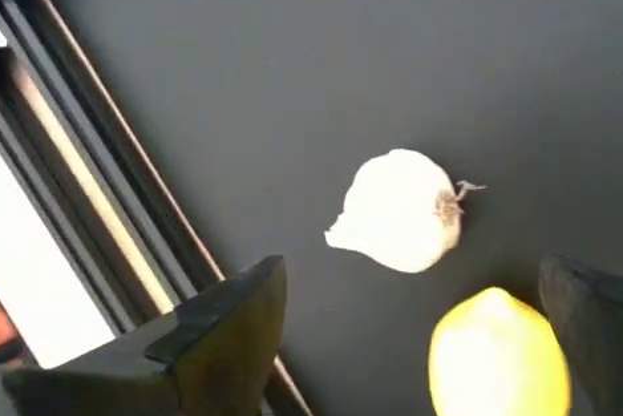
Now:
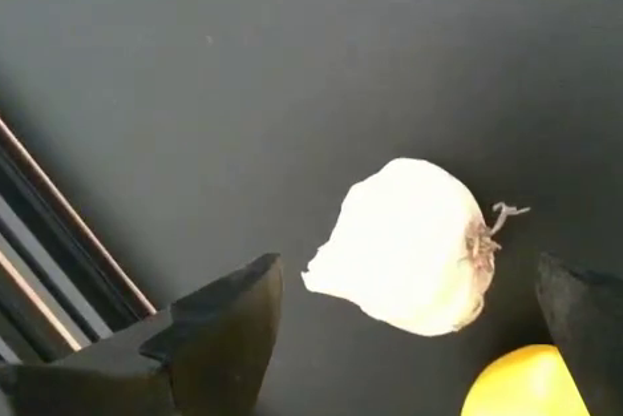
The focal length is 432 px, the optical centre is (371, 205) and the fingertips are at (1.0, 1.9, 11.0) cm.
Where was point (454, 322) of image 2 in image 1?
[428, 260]
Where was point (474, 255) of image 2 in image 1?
[441, 214]
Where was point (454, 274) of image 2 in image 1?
[429, 228]
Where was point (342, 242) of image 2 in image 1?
[354, 212]
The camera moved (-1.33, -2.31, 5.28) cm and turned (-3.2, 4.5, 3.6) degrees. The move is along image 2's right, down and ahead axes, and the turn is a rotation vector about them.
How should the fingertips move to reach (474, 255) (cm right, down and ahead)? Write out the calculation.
In image 1: (441, 214)
Lens distortion: small
With the camera's turn undone = (441, 214) rotated by (3.2, -4.5, -3.6) degrees = (406, 187)
Parallax in x = 406 - 474 = -68 px
Pixels from centre = 406 - 371 = 35 px
Depth = (focal length * move right - pixels from centre * move ahead) / parallax = (432 * (-1.33) - 35 * 5.28) / (-68) = (-574.56 - 184.8) / (-68) = -759.36 / (-68) = 11.2 cm
Right of the camera = (x - centre x) * depth / focal length = (474 - 371) * 11.2 / 432 = 2.7 cm
Down from the camera = (y - centre y) * depth / focal length = (255 - 205) * 11.2 / 432 = 1.3 cm
Offset = (right, down, depth) - fingertips = (2.7, 1.3, 11.2) - (1.0, 1.9, 11.0) = (1.7, -0.6, 0.2) cm
Would closing now pinch that exact spot? yes
